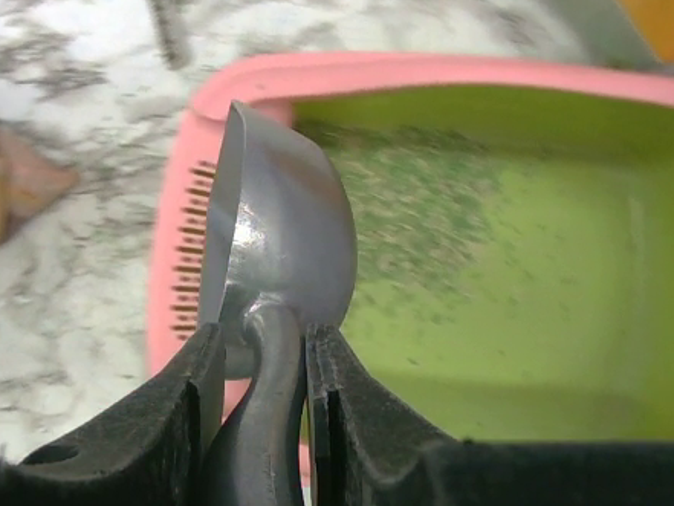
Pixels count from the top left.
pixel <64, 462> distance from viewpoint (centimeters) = 6.6
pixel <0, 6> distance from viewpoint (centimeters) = 54.0
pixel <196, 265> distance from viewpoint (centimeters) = 39.7
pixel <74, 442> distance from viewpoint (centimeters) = 7.4
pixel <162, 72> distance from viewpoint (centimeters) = 51.3
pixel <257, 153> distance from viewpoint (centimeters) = 16.2
